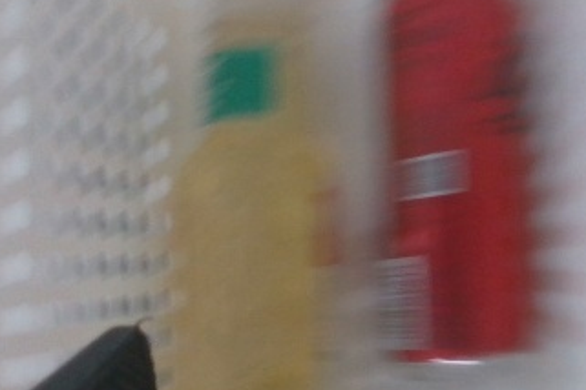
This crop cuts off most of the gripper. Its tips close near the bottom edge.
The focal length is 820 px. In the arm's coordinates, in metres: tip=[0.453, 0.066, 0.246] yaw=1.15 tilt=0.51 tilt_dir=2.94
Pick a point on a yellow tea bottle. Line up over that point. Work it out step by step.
Yellow tea bottle: pixel (243, 243)
Spot straight below the gripper: (461, 309)
Error right in the image ~ -0.081 m
Error up in the image ~ 0.027 m
Image right, in the arm's axes = (cos(yaw), sin(yaw)) = (cos(1.15), sin(1.15)) = (0.408, 0.913)
Image up, in the arm's axes = (-sin(yaw), cos(yaw)) = (-0.913, 0.408)
Move = error right * image right + error up * image up = -0.081 * (0.408, 0.913) + 0.027 * (-0.913, 0.408) = (-0.058, -0.063) m
Target = tip + move = (0.453, 0.066) + (-0.058, -0.063) = (0.395, 0.003) m
Length of the move = sqrt((-0.058)**2 + (-0.063)**2) = 0.086 m
Lined up already (within 0.02 m)? 0.086 >= 0.02, so no
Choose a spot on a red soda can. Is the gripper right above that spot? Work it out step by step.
Red soda can: pixel (457, 170)
Spot straight below the gripper: (461, 309)
Error right in the image ~ 0.001 m
Error up in the image ~ 0.050 m
Image right, in the arm's axes = (cos(yaw), sin(yaw)) = (cos(1.15), sin(1.15)) = (0.408, 0.913)
Image up, in the arm's axes = (-sin(yaw), cos(yaw)) = (-0.913, 0.408)
Move = error right * image right + error up * image up = 0.001 * (0.408, 0.913) + 0.050 * (-0.913, 0.408) = (-0.045, 0.021) m
Target = tip + move = (0.453, 0.066) + (-0.045, 0.021) = (0.408, 0.087) m
Length of the move = sqrt((-0.045)**2 + 0.021**2) = 0.050 m
Lined up (within 0.02 m)? 0.050 >= 0.02, so no
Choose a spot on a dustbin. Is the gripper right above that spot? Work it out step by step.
Dustbin: pixel (70, 188)
Spot straight below the gripper: (461, 309)
Error right in the image ~ -0.134 m
Error up in the image ~ 0.048 m
Image right, in the arm's axes = (cos(yaw), sin(yaw)) = (cos(1.15), sin(1.15)) = (0.408, 0.913)
Image up, in the arm's axes = (-sin(yaw), cos(yaw)) = (-0.913, 0.408)
Move = error right * image right + error up * image up = -0.134 * (0.408, 0.913) + 0.048 * (-0.913, 0.408) = (-0.098, -0.103) m
Target = tip + move = (0.453, 0.066) + (-0.098, -0.103) = (0.355, -0.037) m
Length of the move = sqrt((-0.098)**2 + (-0.103)**2) = 0.142 m
Lined up (within 0.02 m)? 0.142 >= 0.02, so no
